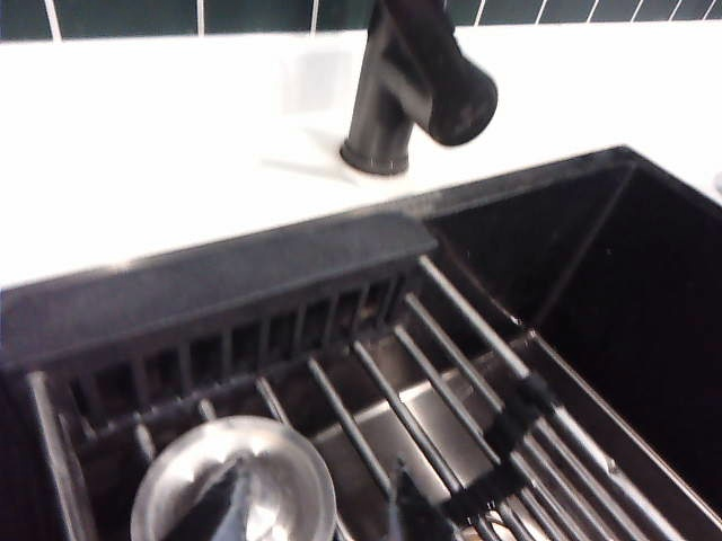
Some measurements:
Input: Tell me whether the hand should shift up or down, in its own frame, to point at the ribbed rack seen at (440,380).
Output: It's down.
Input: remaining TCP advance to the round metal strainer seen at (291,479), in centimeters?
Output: 10 centimeters ahead.
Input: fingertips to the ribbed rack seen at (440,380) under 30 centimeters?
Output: yep
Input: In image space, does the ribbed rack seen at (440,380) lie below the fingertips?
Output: Nope.
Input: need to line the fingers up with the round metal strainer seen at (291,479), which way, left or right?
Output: Left.
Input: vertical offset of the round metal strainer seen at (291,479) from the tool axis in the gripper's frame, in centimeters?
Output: Move 12 centimeters down.
